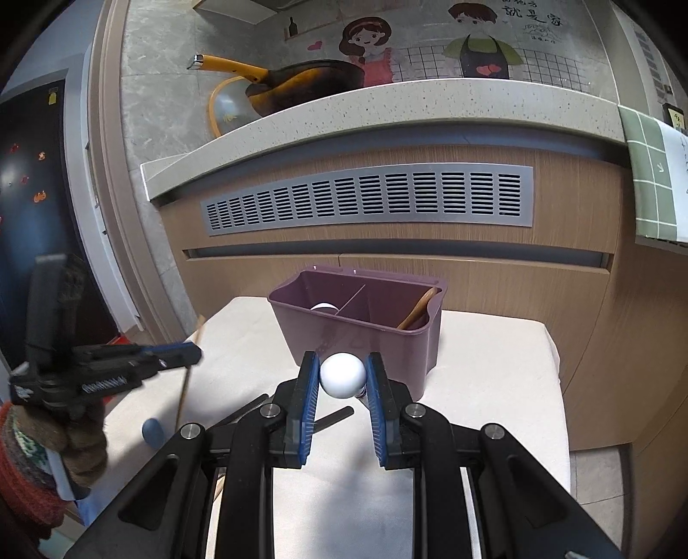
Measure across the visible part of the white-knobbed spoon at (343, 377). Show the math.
Actual size ≈ 2.0 cm
Edges: (343, 352), (343, 399)
Size in pixels = 399 − 352 = 47 px
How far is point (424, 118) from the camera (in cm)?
24.7
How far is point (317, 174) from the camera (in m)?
0.361
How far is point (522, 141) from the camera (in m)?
0.229
